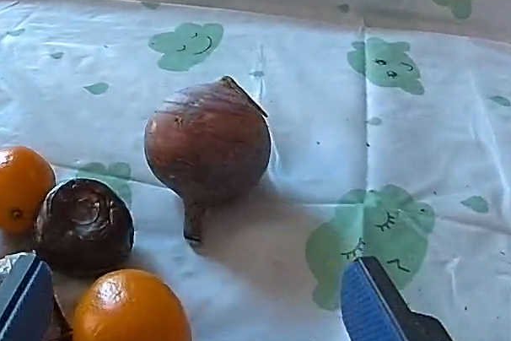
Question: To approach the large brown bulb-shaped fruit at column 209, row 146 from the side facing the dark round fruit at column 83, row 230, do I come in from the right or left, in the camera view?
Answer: left

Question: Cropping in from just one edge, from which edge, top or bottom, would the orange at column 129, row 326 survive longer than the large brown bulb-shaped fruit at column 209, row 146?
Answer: top

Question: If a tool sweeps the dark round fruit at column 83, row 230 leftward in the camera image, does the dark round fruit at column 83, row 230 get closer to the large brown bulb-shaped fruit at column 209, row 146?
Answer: no

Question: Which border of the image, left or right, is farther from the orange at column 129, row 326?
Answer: right

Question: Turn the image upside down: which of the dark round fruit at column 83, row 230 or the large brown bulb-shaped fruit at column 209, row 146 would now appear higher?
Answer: the dark round fruit

